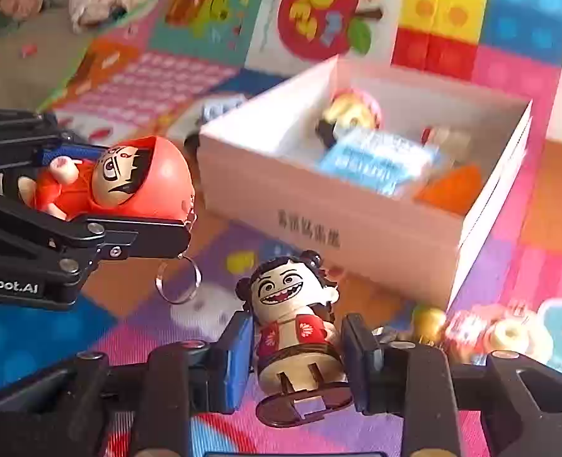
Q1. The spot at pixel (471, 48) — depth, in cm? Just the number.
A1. 47.3

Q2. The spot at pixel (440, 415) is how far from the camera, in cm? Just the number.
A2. 6.7

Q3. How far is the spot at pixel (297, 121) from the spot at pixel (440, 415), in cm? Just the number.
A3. 37.4

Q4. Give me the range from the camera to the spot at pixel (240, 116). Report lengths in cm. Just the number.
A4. 35.5

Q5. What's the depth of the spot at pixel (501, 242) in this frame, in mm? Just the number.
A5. 315

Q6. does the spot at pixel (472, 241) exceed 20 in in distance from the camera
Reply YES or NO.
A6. NO.

